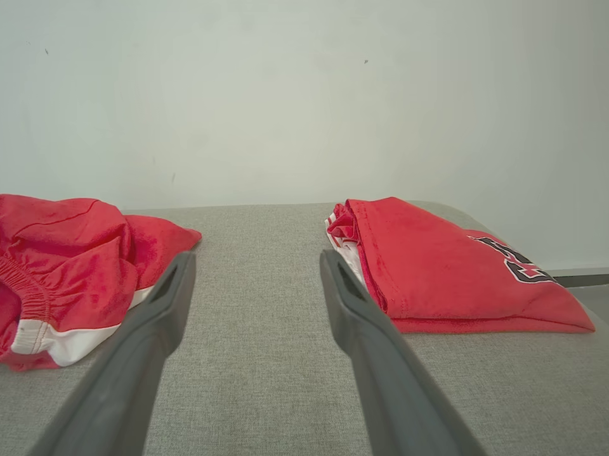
The red garment seen at [34, 273] has a depth from the camera of 229 millimeters.
The spot at pixel [444, 332] sits 260 millimeters from the camera.
From where the picture was taken, the folded jersey seen at [446, 269] is about 289 millimeters away.
The segment joining the folded jersey seen at [446, 269] and the red garment seen at [34, 273] has a length of 356 millimeters.
Depth comparison of the spot at pixel [64, 77] and the spot at pixel [253, 268]: the farther is the spot at pixel [64, 77].
Between the spot at pixel [346, 204] and the spot at pixel [28, 373], the one more in the foreground is the spot at pixel [28, 373].
The estimated depth of the spot at pixel [73, 126] from the camera is 559 millimeters.
